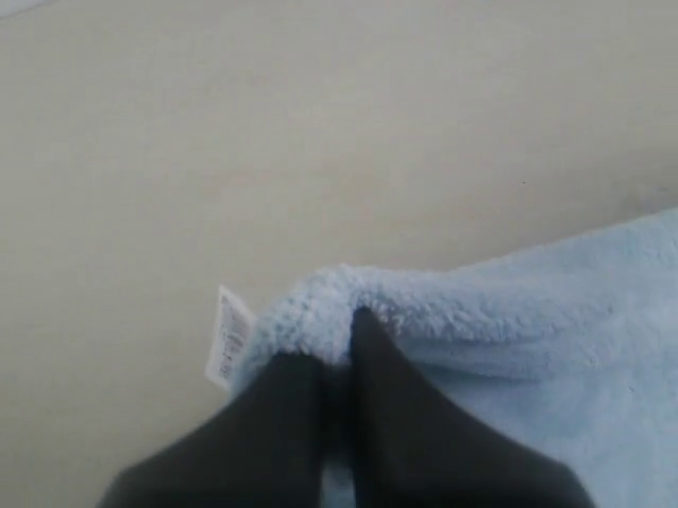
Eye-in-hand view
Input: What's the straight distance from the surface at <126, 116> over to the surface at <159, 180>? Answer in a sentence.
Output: The distance from the surface at <126, 116> to the surface at <159, 180> is 84 millimeters.
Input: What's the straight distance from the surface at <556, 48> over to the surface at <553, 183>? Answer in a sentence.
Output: The distance from the surface at <556, 48> to the surface at <553, 183> is 111 millimeters.
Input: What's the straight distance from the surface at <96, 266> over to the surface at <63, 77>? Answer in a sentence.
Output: The distance from the surface at <96, 266> to the surface at <63, 77> is 220 millimeters.
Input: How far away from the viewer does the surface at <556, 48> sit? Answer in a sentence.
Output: Judging by eye, the surface at <556, 48> is 396 millimeters from the camera.
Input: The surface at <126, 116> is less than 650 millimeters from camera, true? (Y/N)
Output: Y.
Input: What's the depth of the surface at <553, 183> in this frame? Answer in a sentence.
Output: The range from the camera to the surface at <553, 183> is 362 millimeters.
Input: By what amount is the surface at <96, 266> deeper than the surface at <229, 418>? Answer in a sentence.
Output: The difference in camera distance, the surface at <96, 266> minus the surface at <229, 418>, is 372 millimeters.
